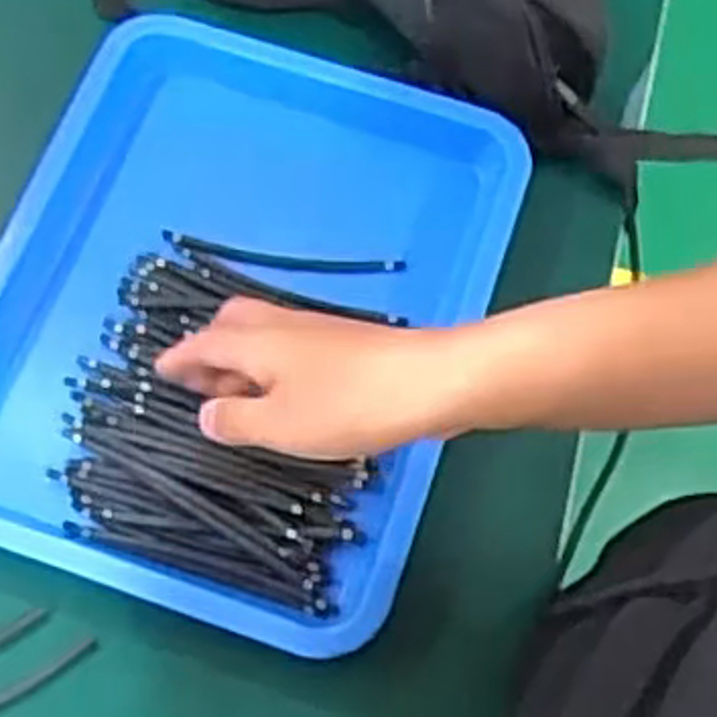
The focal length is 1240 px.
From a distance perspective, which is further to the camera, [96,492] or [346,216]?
[346,216]

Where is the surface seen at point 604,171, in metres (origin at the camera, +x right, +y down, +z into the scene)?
(0.145, -0.111, 0.738)

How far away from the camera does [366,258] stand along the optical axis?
729 millimetres

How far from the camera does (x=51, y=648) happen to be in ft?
2.008

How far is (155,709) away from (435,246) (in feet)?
0.978

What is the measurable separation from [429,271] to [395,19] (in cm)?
15.6

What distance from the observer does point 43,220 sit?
0.717 metres

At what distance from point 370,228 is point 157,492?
20.5 centimetres

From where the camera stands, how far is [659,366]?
1.500ft

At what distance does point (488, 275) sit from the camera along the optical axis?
0.715m

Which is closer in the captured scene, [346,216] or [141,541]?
[141,541]

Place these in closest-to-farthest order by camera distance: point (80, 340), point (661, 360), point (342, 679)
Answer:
point (661, 360), point (342, 679), point (80, 340)

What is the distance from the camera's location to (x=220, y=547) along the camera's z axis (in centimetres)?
63.7

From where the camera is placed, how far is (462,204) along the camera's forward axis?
72.8 cm

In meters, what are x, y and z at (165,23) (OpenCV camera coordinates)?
(-0.118, -0.204, 0.746)

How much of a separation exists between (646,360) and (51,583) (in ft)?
1.077

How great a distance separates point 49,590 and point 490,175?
33.9 centimetres

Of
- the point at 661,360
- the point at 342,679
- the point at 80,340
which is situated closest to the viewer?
the point at 661,360

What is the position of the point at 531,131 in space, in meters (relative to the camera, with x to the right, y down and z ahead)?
(0.103, -0.135, 0.739)

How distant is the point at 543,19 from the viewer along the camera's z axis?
2.406 feet

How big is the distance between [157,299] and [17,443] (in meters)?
0.111

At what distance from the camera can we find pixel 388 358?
485 millimetres

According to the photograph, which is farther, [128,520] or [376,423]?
[128,520]
